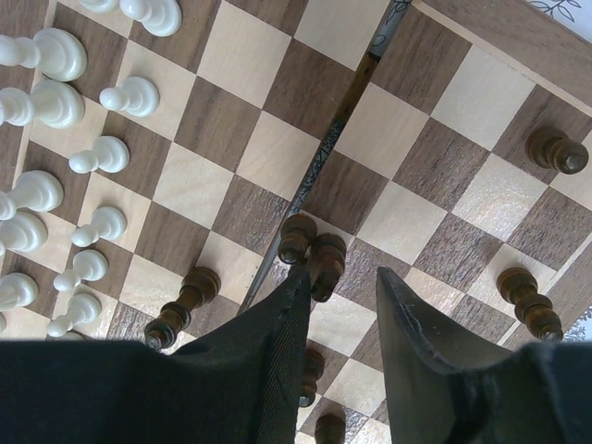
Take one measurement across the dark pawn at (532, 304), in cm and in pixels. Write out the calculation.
True span ≈ 1.4 cm
Edge pixels: (516, 316), (545, 296)
Span in the image = √((545 - 516)² + (316 - 296)²) = 35 px
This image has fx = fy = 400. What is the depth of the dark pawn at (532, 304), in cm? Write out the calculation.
Depth = focal length · true span / span in the image = 400 · 1.4 / 35 = 16.0 cm
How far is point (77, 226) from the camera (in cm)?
19.1
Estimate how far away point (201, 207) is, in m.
0.183
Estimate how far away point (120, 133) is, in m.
0.173
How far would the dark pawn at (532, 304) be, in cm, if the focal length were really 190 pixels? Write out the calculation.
Depth = focal length · true span / span in the image = 190 · 1.4 / 35 = 7.6 cm
